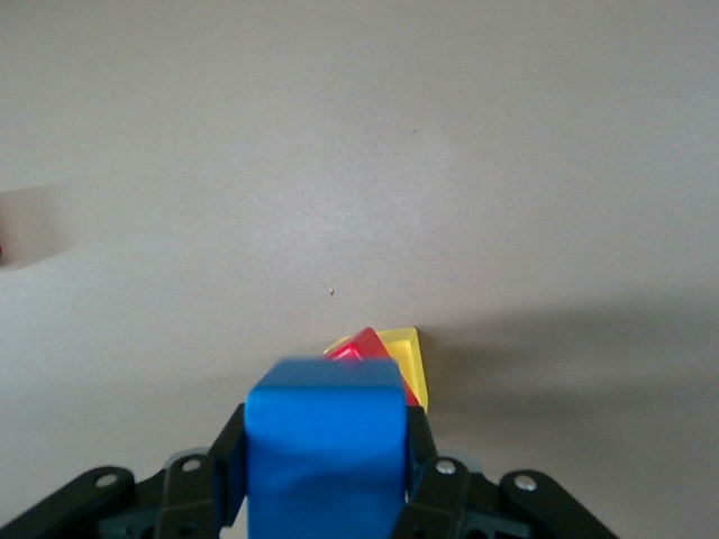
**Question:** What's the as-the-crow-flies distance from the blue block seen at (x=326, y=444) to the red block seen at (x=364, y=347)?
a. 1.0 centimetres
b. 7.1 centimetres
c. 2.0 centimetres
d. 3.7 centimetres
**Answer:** b

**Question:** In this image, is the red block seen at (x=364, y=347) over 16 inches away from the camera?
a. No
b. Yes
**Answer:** a

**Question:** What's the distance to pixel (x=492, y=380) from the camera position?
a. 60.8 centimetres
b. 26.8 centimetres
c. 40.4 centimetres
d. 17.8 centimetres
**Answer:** b

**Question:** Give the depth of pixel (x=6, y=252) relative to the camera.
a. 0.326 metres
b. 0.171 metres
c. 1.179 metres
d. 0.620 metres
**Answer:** a

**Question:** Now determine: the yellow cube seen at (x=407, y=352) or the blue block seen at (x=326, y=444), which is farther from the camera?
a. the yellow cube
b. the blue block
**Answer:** a

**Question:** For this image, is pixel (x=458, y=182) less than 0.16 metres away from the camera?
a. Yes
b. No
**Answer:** b

